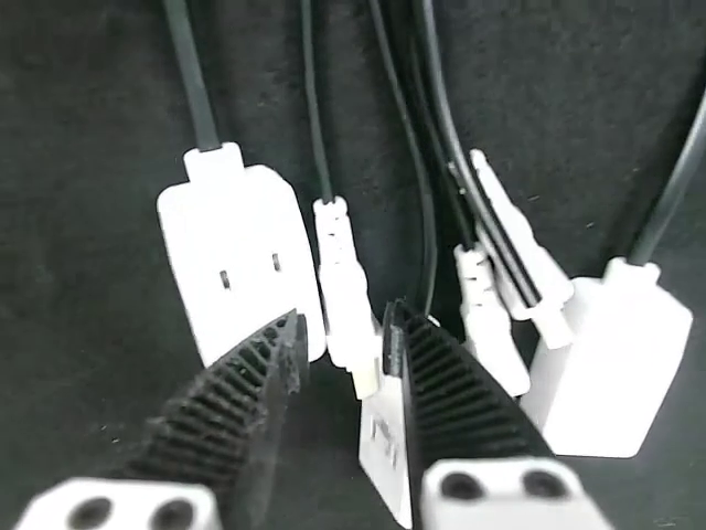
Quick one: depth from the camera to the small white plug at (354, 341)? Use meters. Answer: 0.129 m.
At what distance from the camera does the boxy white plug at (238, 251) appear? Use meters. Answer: 0.122 m.
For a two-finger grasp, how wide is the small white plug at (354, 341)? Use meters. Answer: 0.011 m.
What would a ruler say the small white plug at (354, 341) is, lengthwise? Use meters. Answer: 0.053 m.
